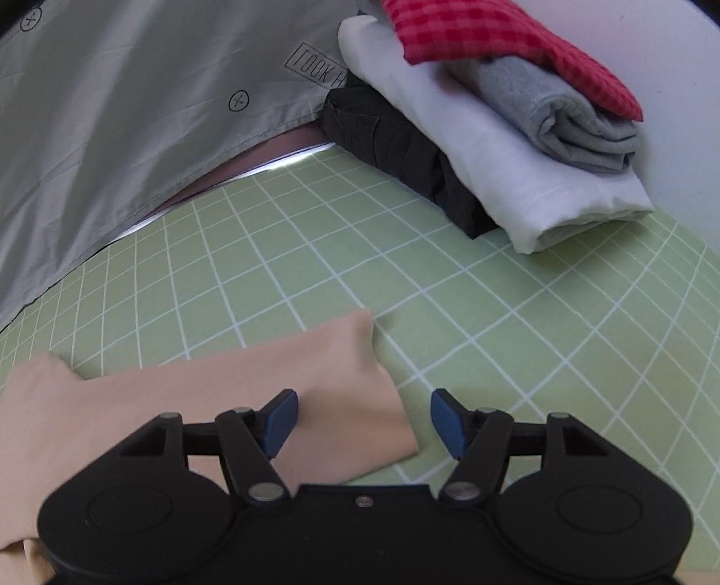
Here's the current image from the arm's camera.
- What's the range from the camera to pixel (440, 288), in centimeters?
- 21.8 centimeters
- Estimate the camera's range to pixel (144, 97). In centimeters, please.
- 23.6 centimeters
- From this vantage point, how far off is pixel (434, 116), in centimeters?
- 19.5 centimeters
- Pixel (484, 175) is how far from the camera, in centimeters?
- 17.8 centimeters
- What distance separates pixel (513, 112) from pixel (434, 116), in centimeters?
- 6.3 centimeters
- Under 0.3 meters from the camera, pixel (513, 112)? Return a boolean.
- True
